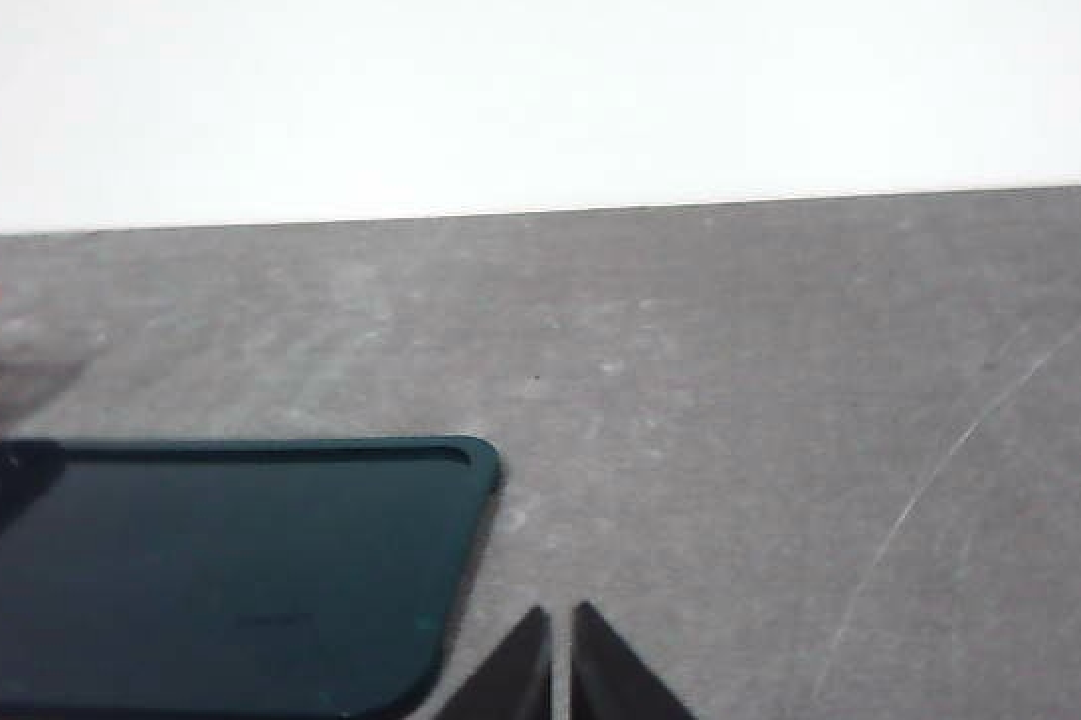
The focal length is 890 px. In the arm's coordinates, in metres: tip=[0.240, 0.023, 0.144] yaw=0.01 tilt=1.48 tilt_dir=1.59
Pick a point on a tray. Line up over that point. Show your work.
Tray: at (202, 572)
Going straight down, the gripper lands: below the image
Error right in the image ≈ -0.155 m
Error up in the image ≈ 0.190 m
Image right, in the arm's axes = (cos(yaw), sin(yaw)) = (cos(0.01), sin(0.01)) = (1.000, 0.010)
Image up, in the arm's axes = (-sin(yaw), cos(yaw)) = (-0.010, 1.000)
Move = error right × image right + error up × image up = -0.155 × (1.000, 0.010) + 0.190 × (-0.010, 1.000) = (-0.157, 0.188) m
Goal = tip + move = (0.240, 0.023) + (-0.157, 0.188) = (0.083, 0.211) m
Length of the move = √((-0.157)² + 0.188²) = 0.245 m
Lined up to begin with (within 0.02 m)? 0.245 ≥ 0.02, so no
